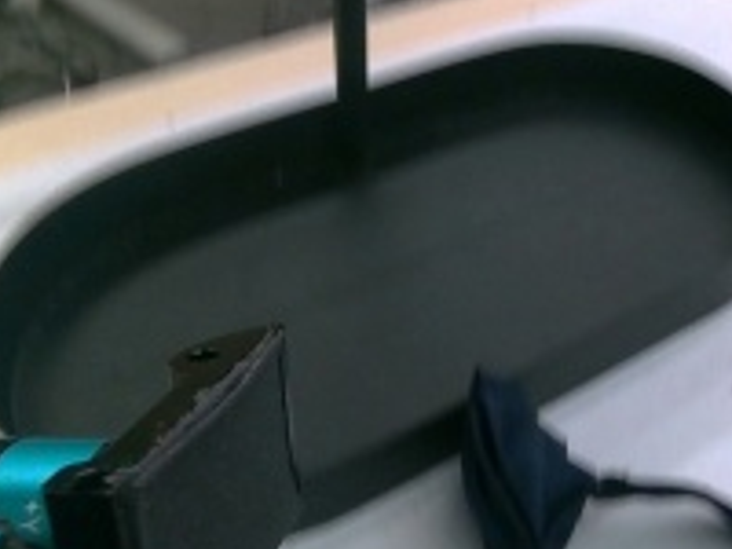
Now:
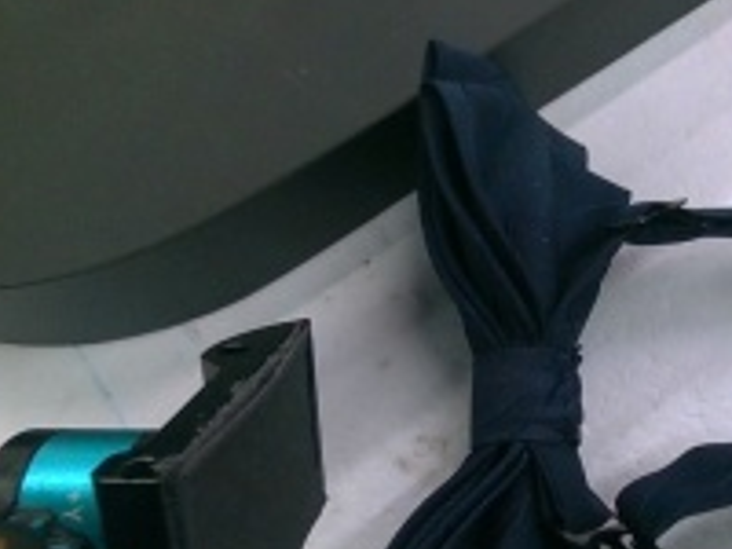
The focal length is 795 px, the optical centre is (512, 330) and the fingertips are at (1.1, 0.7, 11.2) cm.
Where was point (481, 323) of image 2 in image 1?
[495, 542]
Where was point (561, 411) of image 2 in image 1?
out of view
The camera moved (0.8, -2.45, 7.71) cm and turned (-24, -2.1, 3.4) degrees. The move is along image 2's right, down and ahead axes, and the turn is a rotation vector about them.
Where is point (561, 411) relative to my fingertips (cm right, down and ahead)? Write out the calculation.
Same point in image 1: out of view, so can't triangulate
Depth ≈ 11.9 cm
Right of the camera = (x - centre x) × depth / focal length = (561 - 512) × 11.9 / 795 = 0.7 cm
Down from the camera = (y - centre y) × depth / focal length = (411 - 330) × 11.9 / 795 = 1.2 cm
From the fingertips = (right, down, depth) - fingertips = (0.7, 1.2, 11.9) - (1.1, 0.7, 11.2) = (-0.4, 0.5, 0.7) cm
If I closed now, would that point be between the fingertips? yes
